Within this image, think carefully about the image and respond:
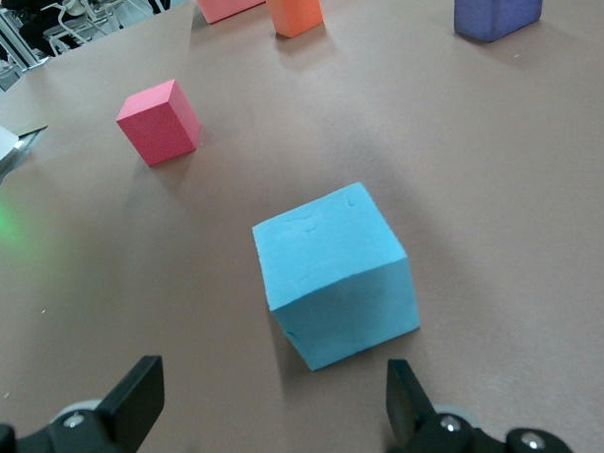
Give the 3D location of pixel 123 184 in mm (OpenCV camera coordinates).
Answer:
(-196, -46, 419)

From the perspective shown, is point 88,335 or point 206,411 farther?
point 88,335

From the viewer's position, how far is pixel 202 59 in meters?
0.644

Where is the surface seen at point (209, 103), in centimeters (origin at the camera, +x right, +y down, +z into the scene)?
(-12.1, -16.0, 49.8)

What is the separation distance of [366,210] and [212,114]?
34.3 centimetres

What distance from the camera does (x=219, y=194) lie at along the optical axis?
0.347 metres

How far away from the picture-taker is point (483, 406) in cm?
16.7

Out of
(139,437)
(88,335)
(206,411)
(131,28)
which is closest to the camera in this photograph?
(139,437)

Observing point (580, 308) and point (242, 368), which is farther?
point (242, 368)

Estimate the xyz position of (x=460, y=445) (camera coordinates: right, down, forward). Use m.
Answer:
(0.040, 0.055, 0.095)

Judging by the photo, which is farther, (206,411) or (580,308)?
(206,411)

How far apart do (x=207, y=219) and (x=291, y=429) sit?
0.629 ft

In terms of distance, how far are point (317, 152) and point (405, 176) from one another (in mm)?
91

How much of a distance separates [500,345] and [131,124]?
0.379 m

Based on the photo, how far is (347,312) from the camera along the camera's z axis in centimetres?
17.9

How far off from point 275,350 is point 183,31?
82.0cm

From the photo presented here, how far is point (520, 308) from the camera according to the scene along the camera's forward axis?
191mm

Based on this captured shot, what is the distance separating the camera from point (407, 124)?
331mm

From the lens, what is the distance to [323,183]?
1.018 feet

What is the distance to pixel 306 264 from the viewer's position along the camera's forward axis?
0.177 metres

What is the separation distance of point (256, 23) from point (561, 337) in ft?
2.297

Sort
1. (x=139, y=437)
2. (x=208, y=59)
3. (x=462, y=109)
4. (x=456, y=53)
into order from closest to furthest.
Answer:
(x=139, y=437) → (x=462, y=109) → (x=456, y=53) → (x=208, y=59)

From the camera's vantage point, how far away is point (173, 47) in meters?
0.753
